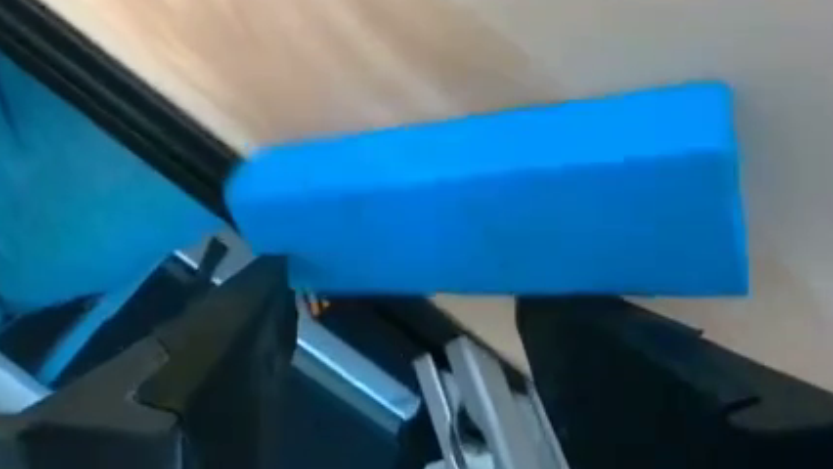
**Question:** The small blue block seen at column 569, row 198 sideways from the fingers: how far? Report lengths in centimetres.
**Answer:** right: 1.6 cm

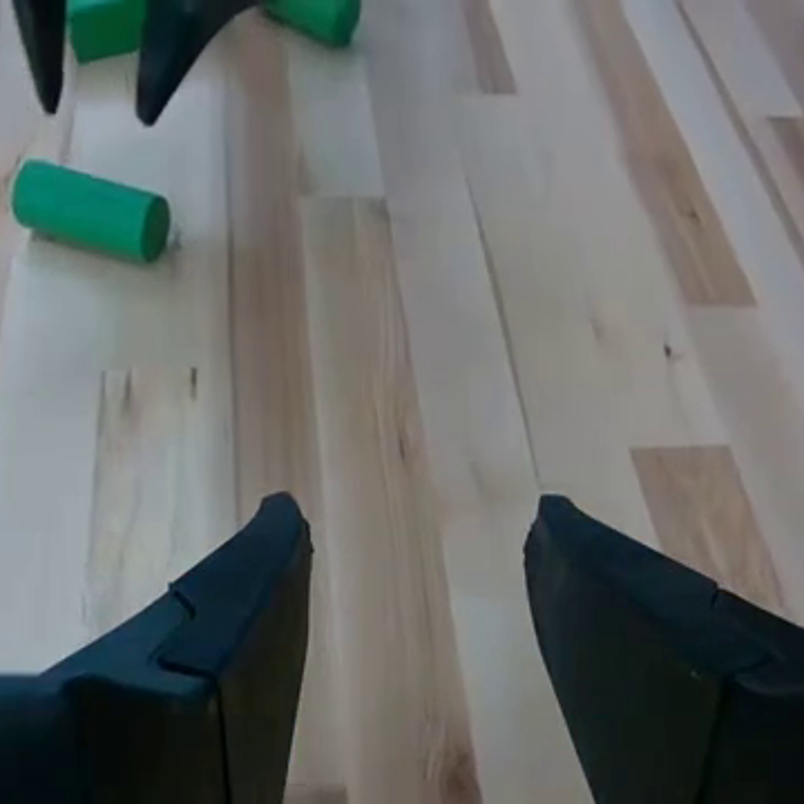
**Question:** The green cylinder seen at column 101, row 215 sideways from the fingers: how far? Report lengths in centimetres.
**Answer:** left: 11.6 cm

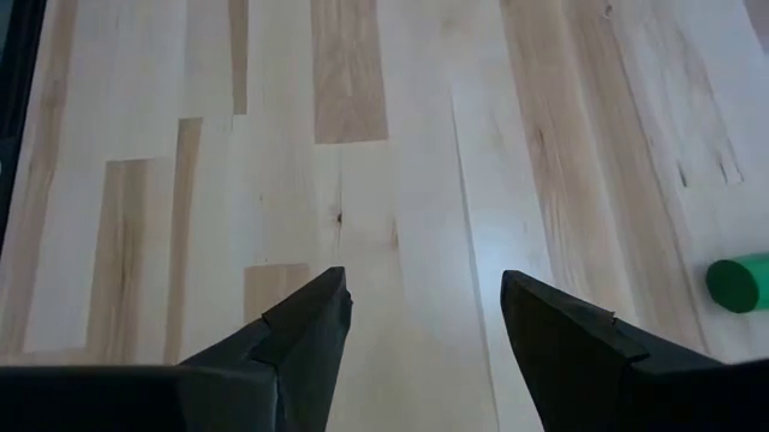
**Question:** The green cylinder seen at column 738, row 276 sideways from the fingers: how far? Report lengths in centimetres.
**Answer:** right: 17.3 cm

